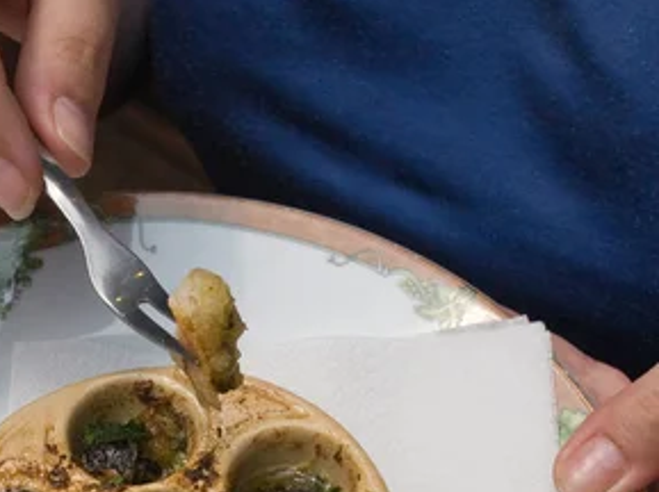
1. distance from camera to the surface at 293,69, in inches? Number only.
29.1
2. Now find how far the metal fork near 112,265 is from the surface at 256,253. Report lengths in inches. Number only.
2.4
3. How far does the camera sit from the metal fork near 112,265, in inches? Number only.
26.0
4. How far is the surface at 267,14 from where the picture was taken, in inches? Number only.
28.9
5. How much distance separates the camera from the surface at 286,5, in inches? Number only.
28.8
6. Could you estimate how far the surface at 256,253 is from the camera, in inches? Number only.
27.7
